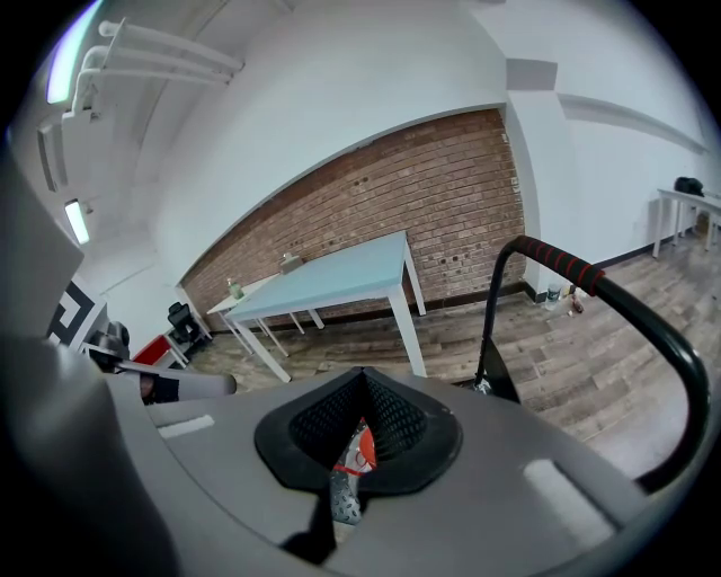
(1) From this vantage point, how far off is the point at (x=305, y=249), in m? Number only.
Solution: 1.52
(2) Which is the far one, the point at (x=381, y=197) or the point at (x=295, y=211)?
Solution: point at (x=295, y=211)
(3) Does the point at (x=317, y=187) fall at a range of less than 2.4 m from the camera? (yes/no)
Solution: Yes.
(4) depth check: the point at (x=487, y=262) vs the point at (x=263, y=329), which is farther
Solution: point at (x=263, y=329)
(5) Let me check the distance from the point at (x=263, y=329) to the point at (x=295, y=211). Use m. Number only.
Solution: 1.71
